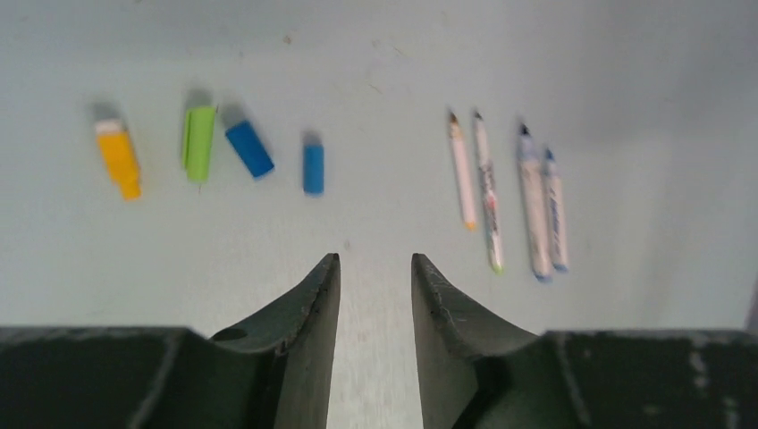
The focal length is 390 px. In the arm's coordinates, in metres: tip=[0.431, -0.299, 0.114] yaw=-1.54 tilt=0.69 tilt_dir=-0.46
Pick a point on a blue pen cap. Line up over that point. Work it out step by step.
Blue pen cap: pixel (240, 134)
Spot straight below the gripper: (314, 196)
Error right in the image ≈ -0.042 m
Error up in the image ≈ 0.041 m
Image right, in the arm's axes = (cos(yaw), sin(yaw)) = (cos(-1.54), sin(-1.54)) = (0.031, -1.000)
Image up, in the arm's axes = (-sin(yaw), cos(yaw)) = (1.000, 0.031)
Move = error right × image right + error up × image up = -0.042 × (0.031, -1.000) + 0.041 × (1.000, 0.031) = (0.040, 0.043) m
Goal = tip + move = (0.431, -0.299) + (0.040, 0.043) = (0.471, -0.256) m
Length of the move = √(0.040² + 0.043²) = 0.059 m
Lined up to begin with (within 0.02 m)? 0.059 ≥ 0.02, so no
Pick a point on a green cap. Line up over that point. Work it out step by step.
Green cap: pixel (201, 115)
Spot straight below the gripper: (314, 196)
Error right in the image ≈ -0.060 m
Error up in the image ≈ 0.052 m
Image right, in the arm's axes = (cos(yaw), sin(yaw)) = (cos(-1.54), sin(-1.54)) = (0.031, -1.000)
Image up, in the arm's axes = (-sin(yaw), cos(yaw)) = (1.000, 0.031)
Move = error right × image right + error up × image up = -0.060 × (0.031, -1.000) + 0.052 × (1.000, 0.031) = (0.050, 0.062) m
Goal = tip + move = (0.431, -0.299) + (0.050, 0.062) = (0.481, -0.237) m
Length of the move = √(0.050² + 0.062²) = 0.080 m
Lined up to begin with (within 0.02 m)? 0.080 ≥ 0.02, so no
